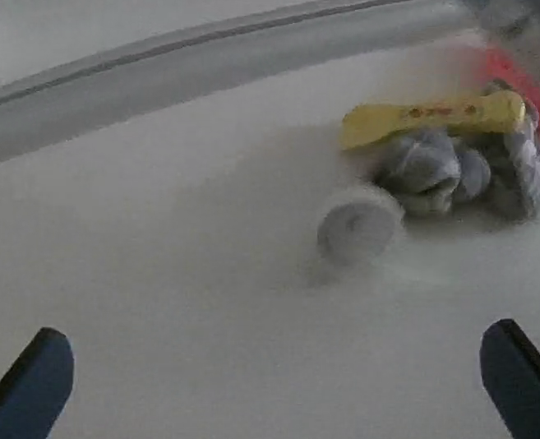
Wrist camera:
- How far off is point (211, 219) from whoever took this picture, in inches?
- around 7.3 inches
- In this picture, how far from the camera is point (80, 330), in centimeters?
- around 15.7 centimeters
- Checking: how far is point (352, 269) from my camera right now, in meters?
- around 0.175 meters
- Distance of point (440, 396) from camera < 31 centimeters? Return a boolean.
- true
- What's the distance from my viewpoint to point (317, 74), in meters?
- around 0.235 meters
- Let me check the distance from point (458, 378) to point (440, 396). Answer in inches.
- around 0.4 inches
